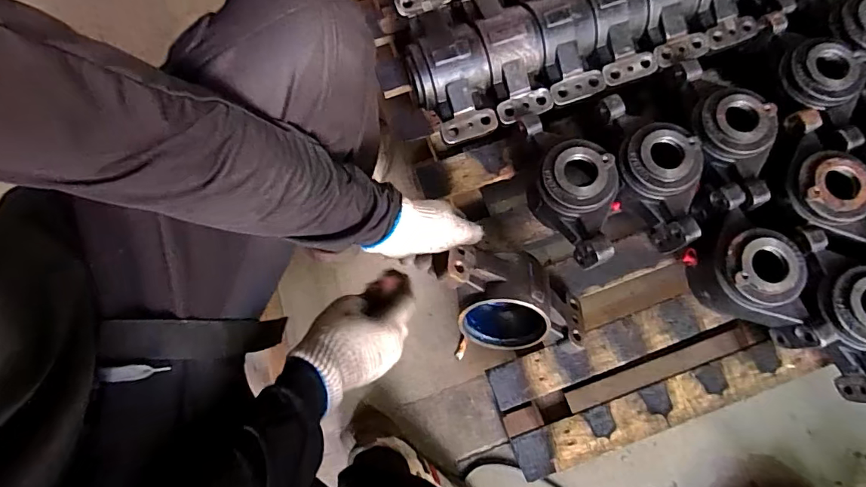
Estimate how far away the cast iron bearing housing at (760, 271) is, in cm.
59.5
